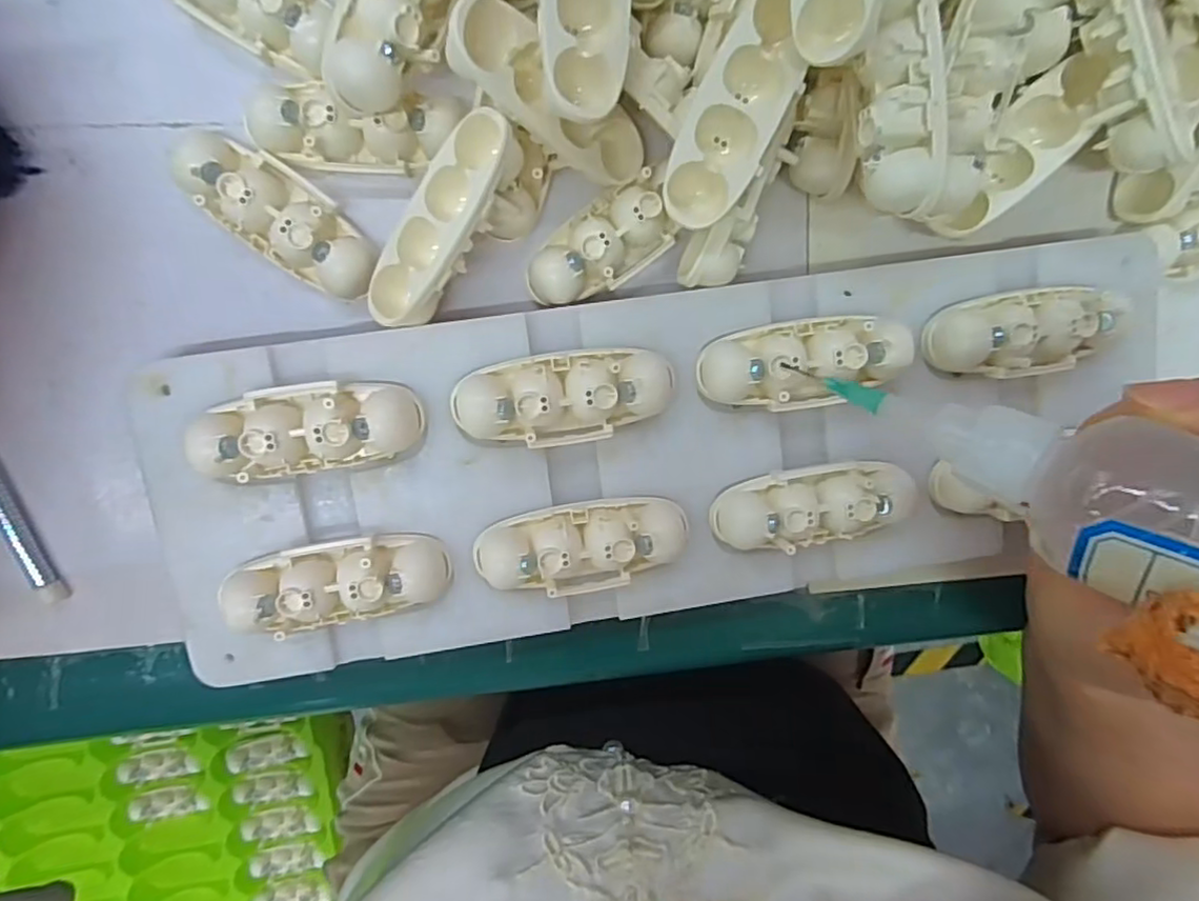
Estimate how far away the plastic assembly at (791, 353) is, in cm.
19.9
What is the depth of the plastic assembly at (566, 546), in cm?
20.1
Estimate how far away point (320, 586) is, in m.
0.19
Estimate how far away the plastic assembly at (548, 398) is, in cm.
19.4
